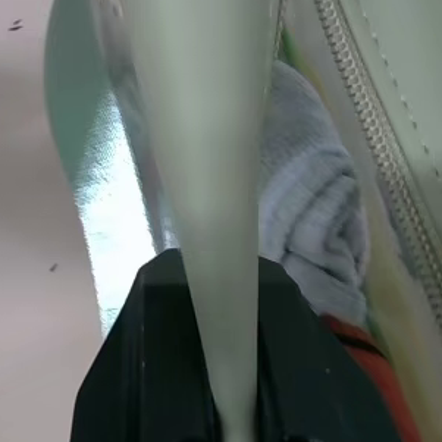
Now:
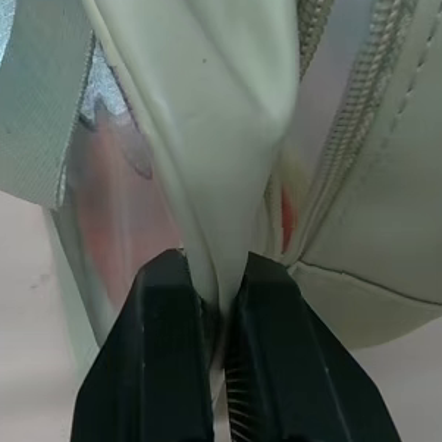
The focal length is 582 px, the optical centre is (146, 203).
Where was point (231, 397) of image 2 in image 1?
on the gripper
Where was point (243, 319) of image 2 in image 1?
on the gripper
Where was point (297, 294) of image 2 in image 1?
on the gripper
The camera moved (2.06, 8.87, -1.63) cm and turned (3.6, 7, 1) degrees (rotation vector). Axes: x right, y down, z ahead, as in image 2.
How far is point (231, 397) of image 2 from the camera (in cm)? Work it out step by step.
Match in image 1: it moves with the camera, so can't triangulate
Estimated depth: about 7.9 cm
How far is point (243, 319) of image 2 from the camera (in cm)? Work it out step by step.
Match in image 1: it moves with the camera, so can't triangulate
Estimated depth: about 7.3 cm
